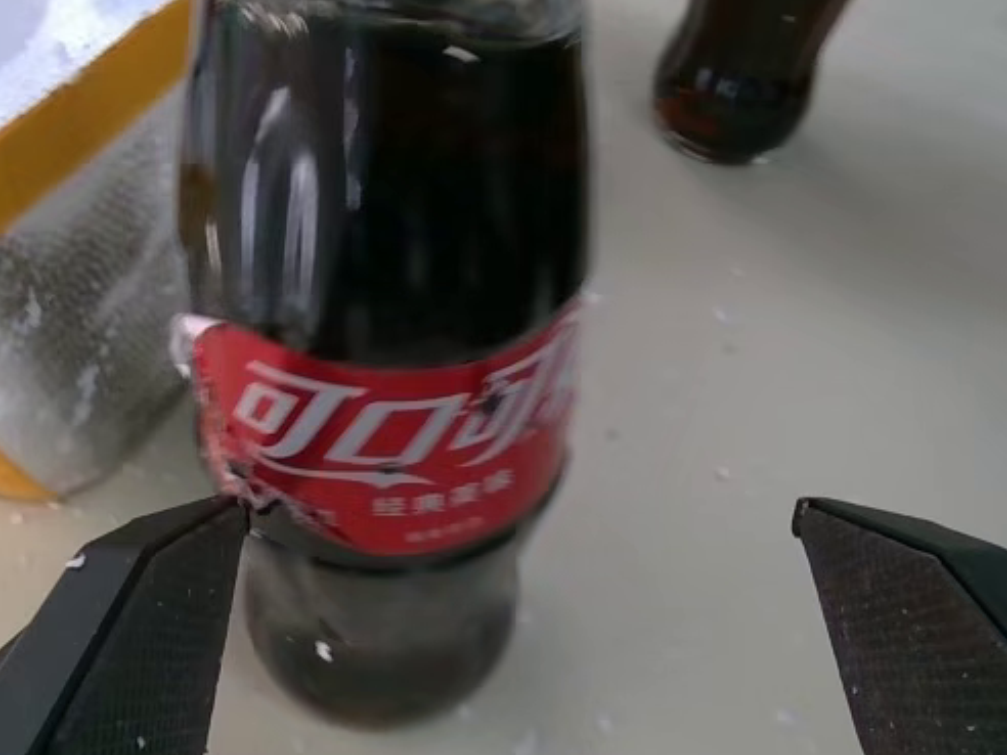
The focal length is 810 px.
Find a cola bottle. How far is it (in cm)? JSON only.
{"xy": [383, 217], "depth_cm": 8.3}
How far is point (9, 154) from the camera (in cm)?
12.5
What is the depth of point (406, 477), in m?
0.100
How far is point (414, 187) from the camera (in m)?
0.082
